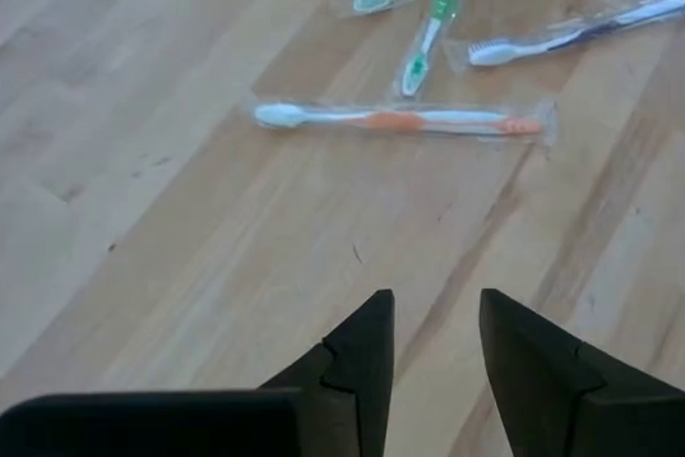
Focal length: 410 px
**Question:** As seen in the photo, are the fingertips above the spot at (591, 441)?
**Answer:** Yes

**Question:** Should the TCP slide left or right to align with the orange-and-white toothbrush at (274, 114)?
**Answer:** Left

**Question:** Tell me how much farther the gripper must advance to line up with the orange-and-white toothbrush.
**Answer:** 18.4 cm

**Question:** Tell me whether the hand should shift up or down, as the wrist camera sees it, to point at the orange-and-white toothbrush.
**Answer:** Up

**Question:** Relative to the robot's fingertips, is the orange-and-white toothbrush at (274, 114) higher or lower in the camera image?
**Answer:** Higher

